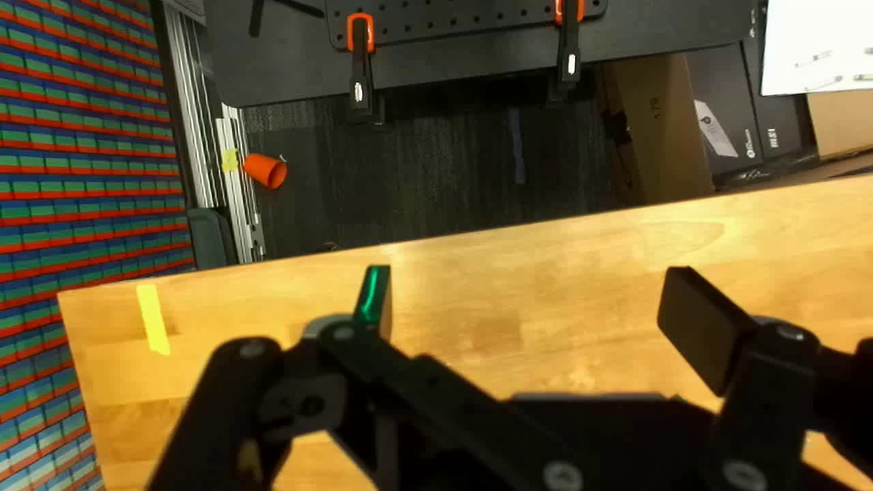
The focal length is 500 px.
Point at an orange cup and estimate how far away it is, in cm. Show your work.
Pixel: (265, 170)
Endpoints: (242, 167), (286, 176)
Apparent size = √((286 - 242)² + (176 - 167)²) = 45 px
Physical size ≈ 10.9 cm
Depth = focal length × physical size / apparent size = 500 × 10.9 / 45 = 121.1 cm
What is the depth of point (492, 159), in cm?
132.1
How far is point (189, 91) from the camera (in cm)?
111.8
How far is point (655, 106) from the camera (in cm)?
99.4
